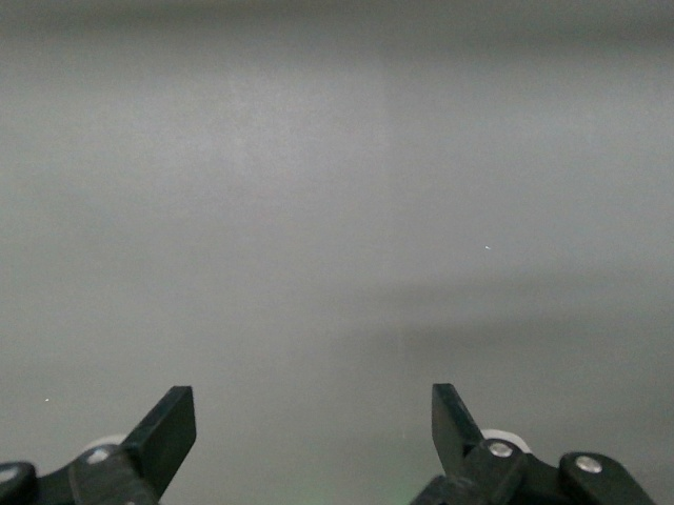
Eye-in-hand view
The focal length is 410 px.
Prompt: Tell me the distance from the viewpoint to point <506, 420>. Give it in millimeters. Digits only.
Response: 648

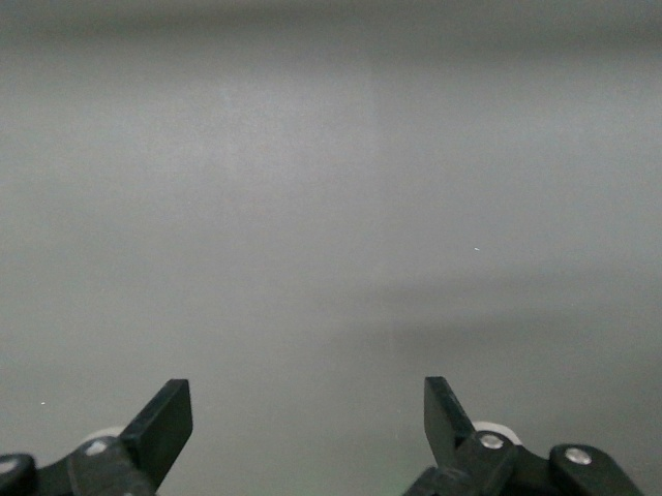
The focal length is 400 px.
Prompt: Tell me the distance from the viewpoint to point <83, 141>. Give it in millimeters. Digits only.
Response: 581

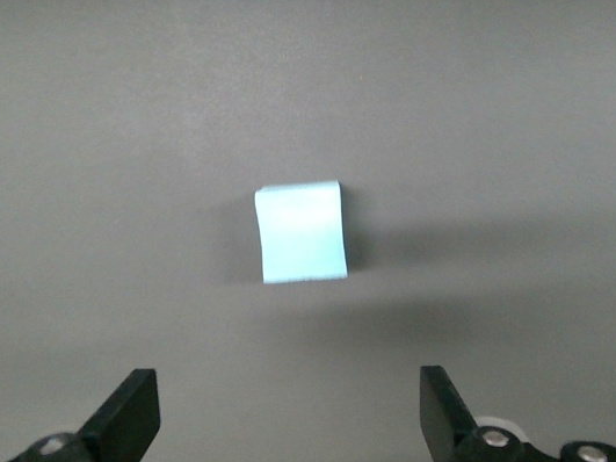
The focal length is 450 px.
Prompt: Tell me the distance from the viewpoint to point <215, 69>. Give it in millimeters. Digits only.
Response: 344

